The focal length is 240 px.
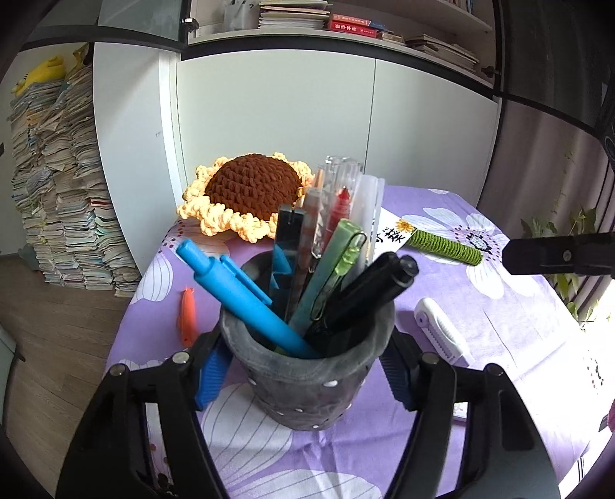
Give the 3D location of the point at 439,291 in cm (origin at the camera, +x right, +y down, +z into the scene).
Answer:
(14.6, 4.5, 23.1)

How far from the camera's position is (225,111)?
501 millimetres

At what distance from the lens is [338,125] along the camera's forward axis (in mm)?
567

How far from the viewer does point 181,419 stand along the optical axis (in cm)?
4.5

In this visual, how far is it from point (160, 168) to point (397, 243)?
58.3 centimetres

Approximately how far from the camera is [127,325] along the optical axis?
170mm

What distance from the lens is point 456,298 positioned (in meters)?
0.222

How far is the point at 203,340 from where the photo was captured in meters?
0.087

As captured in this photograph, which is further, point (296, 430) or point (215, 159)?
point (215, 159)

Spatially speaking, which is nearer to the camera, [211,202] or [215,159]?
[211,202]

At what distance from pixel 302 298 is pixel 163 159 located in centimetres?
59.5

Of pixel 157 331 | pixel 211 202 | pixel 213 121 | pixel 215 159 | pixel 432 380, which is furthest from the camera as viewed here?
pixel 215 159

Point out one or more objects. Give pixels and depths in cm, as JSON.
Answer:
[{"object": "pen holder", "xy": [308, 378], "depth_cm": 6.5}]

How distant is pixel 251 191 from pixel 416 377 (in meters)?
0.249

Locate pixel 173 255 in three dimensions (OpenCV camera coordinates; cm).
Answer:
(-16.7, 0.6, 25.8)

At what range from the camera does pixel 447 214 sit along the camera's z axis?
1.264 ft

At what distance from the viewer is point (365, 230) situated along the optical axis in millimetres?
88

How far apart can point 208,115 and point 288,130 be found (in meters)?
0.218
